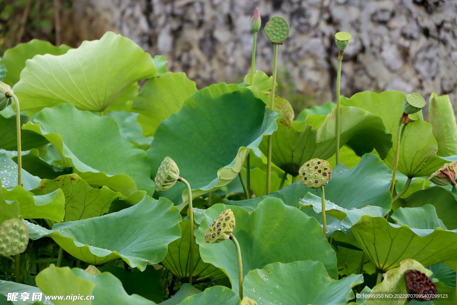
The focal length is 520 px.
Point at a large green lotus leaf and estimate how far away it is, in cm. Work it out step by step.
Position in the image: (118, 234)
Endpoints: (31, 239), (179, 227)
Size in pixels = sqrt((179 - 31)**2 + (239 - 227)**2) = 148 px
True size ~ 37.4 cm
Depth = focal length * true size / size in pixels = 520 * 37.4 / 148 = 131.4 cm
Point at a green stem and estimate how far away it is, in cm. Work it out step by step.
Position in the image: (272, 108)
Endpoints: (267, 193), (276, 43)
Size in pixels = sqrt((276 - 267)**2 + (193 - 43)**2) = 150 px
True size ~ 45.3 cm
Depth = focal length * true size / size in pixels = 520 * 45.3 / 150 = 157.0 cm
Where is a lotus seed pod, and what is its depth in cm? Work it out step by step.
Position in the image: (166, 175)
Endpoints: (159, 191), (172, 160)
Size in pixels = sqrt((172 - 159)**2 + (191 - 160)**2) = 34 px
True size ~ 8.4 cm
Depth = focal length * true size / size in pixels = 520 * 8.4 / 34 = 128.5 cm
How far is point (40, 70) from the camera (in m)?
1.867
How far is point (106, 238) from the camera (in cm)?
132.4
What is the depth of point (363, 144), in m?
1.769
